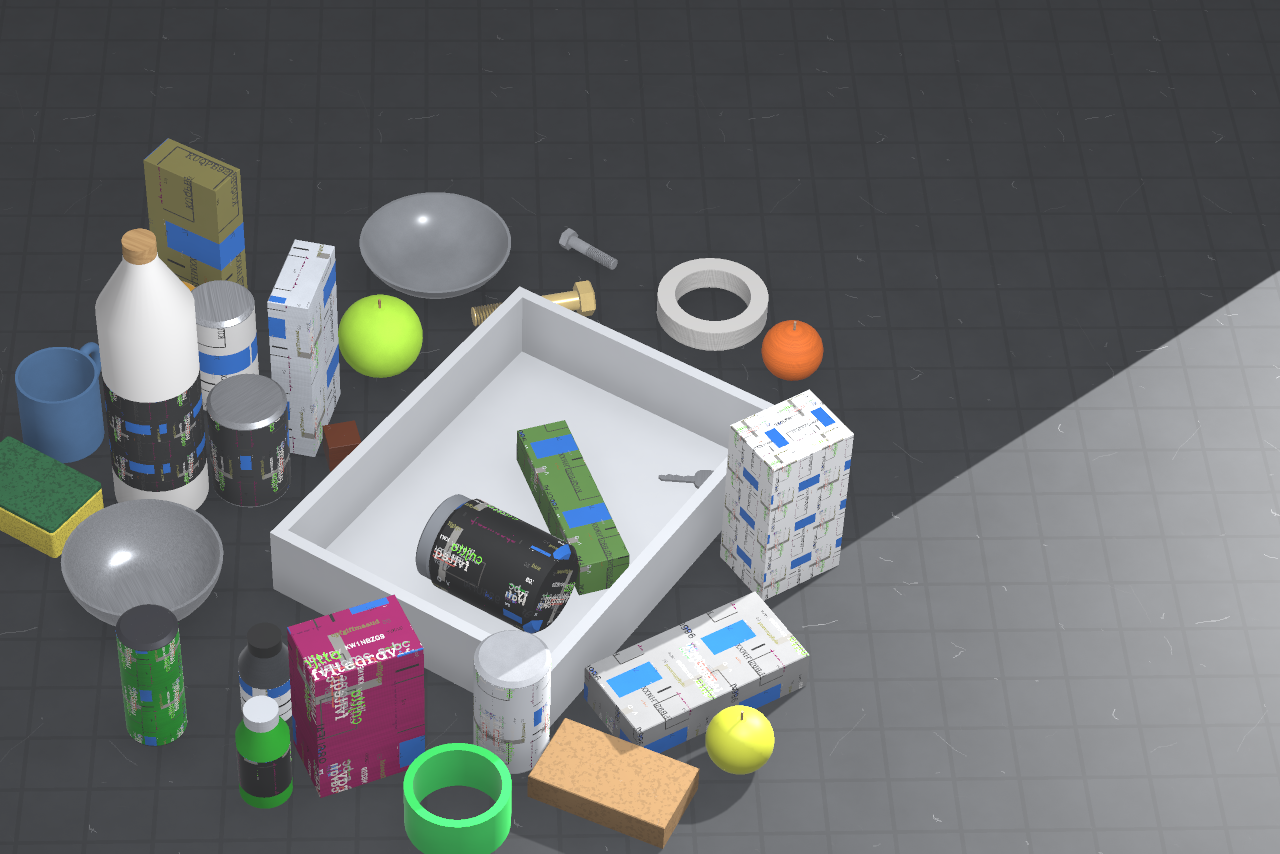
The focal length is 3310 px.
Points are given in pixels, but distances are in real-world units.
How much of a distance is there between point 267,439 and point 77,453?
0.687 feet

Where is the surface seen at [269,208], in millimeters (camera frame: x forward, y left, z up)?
(3397, 381, 225)

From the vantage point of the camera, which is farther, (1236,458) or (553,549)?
(1236,458)

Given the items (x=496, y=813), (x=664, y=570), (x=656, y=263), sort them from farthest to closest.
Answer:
(x=656, y=263) → (x=664, y=570) → (x=496, y=813)

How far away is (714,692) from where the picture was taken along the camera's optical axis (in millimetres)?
2897

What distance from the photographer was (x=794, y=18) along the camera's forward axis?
11.989 ft

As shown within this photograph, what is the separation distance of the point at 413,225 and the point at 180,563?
508 mm

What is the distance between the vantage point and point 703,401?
3.15 metres

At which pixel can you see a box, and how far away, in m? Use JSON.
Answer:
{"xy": [696, 674], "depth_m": 2.911}

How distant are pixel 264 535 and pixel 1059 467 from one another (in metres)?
0.76

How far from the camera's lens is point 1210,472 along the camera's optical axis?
124.95 inches

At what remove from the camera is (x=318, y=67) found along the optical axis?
3563 mm

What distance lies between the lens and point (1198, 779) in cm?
290.2

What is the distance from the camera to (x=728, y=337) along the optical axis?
10.694ft

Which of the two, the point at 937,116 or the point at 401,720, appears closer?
the point at 401,720

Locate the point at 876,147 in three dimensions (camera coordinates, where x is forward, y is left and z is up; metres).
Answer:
(3.501, -0.251, 0.296)

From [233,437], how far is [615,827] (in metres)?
0.52

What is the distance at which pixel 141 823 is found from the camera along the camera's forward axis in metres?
2.83
